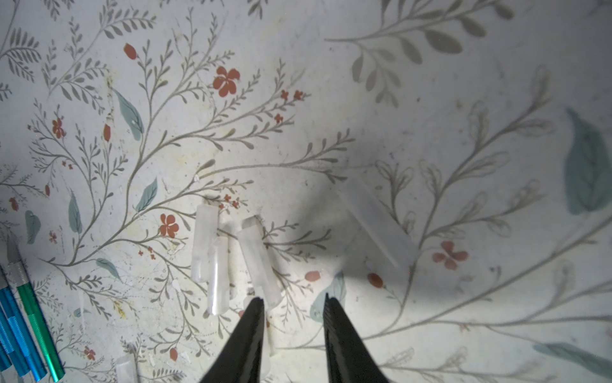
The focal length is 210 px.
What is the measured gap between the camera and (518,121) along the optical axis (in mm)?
77

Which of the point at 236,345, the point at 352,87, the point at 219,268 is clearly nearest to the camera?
the point at 236,345

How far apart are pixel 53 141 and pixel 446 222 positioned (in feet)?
0.82

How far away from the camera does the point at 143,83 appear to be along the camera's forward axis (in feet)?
0.40

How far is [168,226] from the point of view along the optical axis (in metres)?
0.14

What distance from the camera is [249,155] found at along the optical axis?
0.11 meters

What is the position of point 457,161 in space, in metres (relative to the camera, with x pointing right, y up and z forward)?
(0.064, 0.010, 0.085)

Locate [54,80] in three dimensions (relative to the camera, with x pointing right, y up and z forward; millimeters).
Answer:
(-162, 67, 143)

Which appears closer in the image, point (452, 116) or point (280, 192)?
point (452, 116)

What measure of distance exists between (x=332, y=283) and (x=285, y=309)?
0.03 meters

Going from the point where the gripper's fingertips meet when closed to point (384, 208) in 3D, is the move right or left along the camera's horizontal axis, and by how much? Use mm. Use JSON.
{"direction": "right", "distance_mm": 39}

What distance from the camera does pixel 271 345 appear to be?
0.13m

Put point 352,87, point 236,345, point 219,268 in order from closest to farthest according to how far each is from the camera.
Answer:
point 236,345 < point 352,87 < point 219,268

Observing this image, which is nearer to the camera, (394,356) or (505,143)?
(505,143)

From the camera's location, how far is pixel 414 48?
8.3 centimetres

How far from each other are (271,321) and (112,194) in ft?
0.43

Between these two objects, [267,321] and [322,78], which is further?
[267,321]

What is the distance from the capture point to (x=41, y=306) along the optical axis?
20.1 cm

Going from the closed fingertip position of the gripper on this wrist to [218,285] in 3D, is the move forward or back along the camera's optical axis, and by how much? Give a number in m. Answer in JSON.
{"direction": "forward", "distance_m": 0.024}

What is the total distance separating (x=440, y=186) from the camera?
0.09 meters

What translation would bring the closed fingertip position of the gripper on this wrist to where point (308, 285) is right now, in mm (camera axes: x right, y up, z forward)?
(6, 2, 19)

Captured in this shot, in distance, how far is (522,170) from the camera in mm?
80

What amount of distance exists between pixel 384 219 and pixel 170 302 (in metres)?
0.15

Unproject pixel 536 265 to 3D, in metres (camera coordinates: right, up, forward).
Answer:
(0.094, -0.028, 0.083)

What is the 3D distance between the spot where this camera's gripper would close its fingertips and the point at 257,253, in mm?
32

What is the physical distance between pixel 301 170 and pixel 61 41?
17.2 centimetres

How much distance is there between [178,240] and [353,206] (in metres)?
0.11
